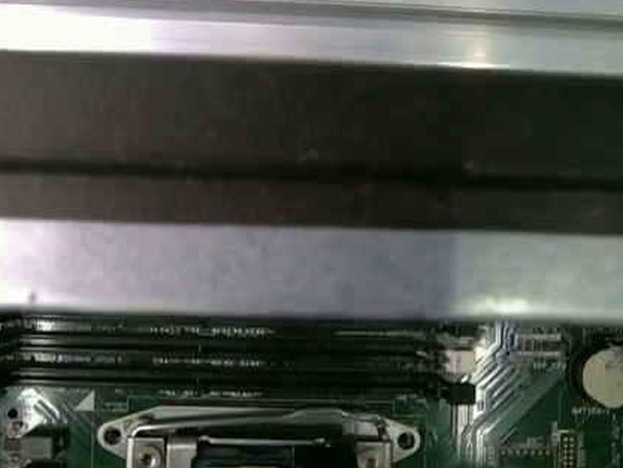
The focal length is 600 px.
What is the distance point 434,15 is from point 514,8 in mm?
32

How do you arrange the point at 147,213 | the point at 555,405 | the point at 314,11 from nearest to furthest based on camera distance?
1. the point at 147,213
2. the point at 555,405
3. the point at 314,11

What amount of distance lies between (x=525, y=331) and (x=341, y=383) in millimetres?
63

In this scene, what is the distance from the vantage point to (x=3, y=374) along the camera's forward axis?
17.9cm

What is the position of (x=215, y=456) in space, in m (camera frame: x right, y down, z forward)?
(-0.030, 0.069, 0.182)

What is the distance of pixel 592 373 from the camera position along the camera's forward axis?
193mm

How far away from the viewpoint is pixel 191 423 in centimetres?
18.4

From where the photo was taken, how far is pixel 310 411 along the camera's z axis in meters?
0.188

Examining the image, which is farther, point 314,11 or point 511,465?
point 314,11

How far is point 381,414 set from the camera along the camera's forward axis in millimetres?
192

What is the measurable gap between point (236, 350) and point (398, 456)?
6.2 centimetres

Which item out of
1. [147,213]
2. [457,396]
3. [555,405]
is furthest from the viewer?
[555,405]

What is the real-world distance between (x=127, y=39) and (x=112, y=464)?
0.492ft

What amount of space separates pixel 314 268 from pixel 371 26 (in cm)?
20.3

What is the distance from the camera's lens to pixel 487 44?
232 mm

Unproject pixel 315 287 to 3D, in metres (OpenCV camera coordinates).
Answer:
(0.000, 0.004, 0.043)

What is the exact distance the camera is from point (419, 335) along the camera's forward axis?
0.629 feet

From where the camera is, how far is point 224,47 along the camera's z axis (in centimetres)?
22.3

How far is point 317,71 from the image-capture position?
4.2 cm

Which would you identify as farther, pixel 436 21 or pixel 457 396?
pixel 436 21

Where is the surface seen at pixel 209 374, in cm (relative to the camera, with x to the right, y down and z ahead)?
(-3.2, 4.5, 18.7)

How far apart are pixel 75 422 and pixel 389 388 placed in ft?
0.330
